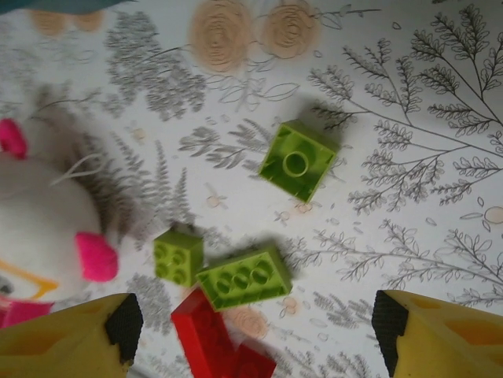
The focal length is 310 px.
(1) Scrolling through this picture from its upper end, which of the red lego located at (200, 326) or the plain lime green brick located at (178, 255) do you come across first?
Solution: the plain lime green brick
(2) Suppose the picture were reflected as in a mirror. Where would the gripper sit relative to the plain lime green brick located at (178, 255), right or left?
Solution: left
